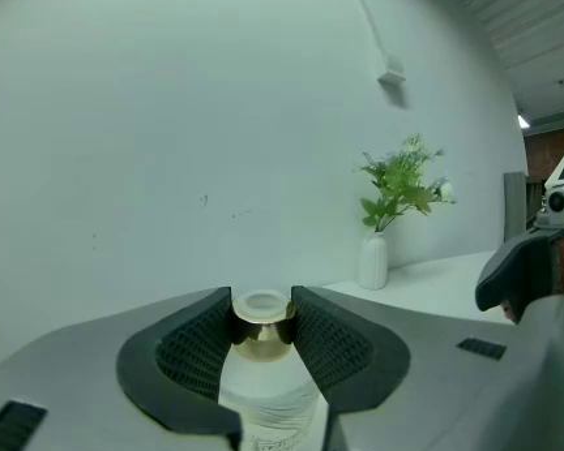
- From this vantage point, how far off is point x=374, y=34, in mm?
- about 451 mm
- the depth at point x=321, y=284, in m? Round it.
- about 0.47 m
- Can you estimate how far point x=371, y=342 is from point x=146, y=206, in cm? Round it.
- about 41 cm
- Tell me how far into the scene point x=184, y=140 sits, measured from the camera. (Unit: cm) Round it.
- about 34 cm
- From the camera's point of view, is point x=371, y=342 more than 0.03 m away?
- yep
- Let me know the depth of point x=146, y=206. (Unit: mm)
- about 338 mm
